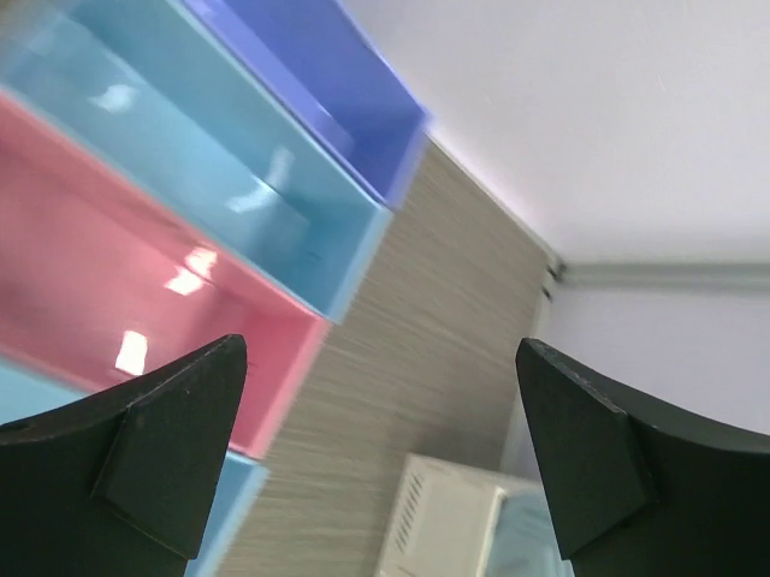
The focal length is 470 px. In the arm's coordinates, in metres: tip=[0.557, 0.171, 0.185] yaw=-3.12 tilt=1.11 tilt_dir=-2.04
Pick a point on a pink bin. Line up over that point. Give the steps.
Pink bin: pixel (113, 289)
Going straight down, the gripper lands at: (185, 325)
Gap right in the picture: about -0.038 m
Gap up in the picture: about 0.020 m
Picture right, in the arm's axes = (cos(yaw), sin(yaw)) = (cos(-3.12), sin(-3.12)) = (-1.000, -0.022)
Picture up, in the arm's axes = (-sin(yaw), cos(yaw)) = (0.022, -1.000)
Move = gap right * picture right + gap up * picture up = -0.038 * (-1.000, -0.022) + 0.020 * (0.022, -1.000) = (0.038, -0.019) m
Goal = tip + move = (0.557, 0.171) + (0.038, -0.019) = (0.595, 0.152) m
Distance to move = sqrt(0.038^2 + (-0.019)^2) = 0.042 m
Lined up before the move (within 0.02 m)? 0.042 >= 0.02, so no
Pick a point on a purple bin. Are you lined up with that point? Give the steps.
Purple bin: pixel (303, 47)
Going straight down, the gripper lands at: (185, 325)
Gap right in the picture: about 0.055 m
Gap up in the picture: about 0.169 m
Picture right, in the arm's axes = (cos(yaw), sin(yaw)) = (cos(-3.12), sin(-3.12)) = (-1.000, -0.022)
Picture up, in the arm's axes = (-sin(yaw), cos(yaw)) = (0.022, -1.000)
Move = gap right * picture right + gap up * picture up = 0.055 * (-1.000, -0.022) + 0.169 * (0.022, -1.000) = (-0.051, -0.170) m
Goal = tip + move = (0.557, 0.171) + (-0.051, -0.170) = (0.506, 0.001) m
Distance to move = sqrt((-0.051)^2 + (-0.170)^2) = 0.177 m
Lined up (within 0.02 m)? 0.177 >= 0.02, so no
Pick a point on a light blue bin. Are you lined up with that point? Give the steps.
Light blue bin: pixel (132, 77)
Going straight down, the gripper lands at: (185, 325)
Gap right in the picture: about -0.032 m
Gap up in the picture: about 0.130 m
Picture right, in the arm's axes = (cos(yaw), sin(yaw)) = (cos(-3.12), sin(-3.12)) = (-1.000, -0.022)
Picture up, in the arm's axes = (-sin(yaw), cos(yaw)) = (0.022, -1.000)
Move = gap right * picture right + gap up * picture up = -0.032 * (-1.000, -0.022) + 0.130 * (0.022, -1.000) = (0.035, -0.129) m
Goal = tip + move = (0.557, 0.171) + (0.035, -0.129) = (0.592, 0.042) m
Distance to move = sqrt(0.035^2 + (-0.129)^2) = 0.134 m
Lined up (within 0.02 m)? 0.134 >= 0.02, so no
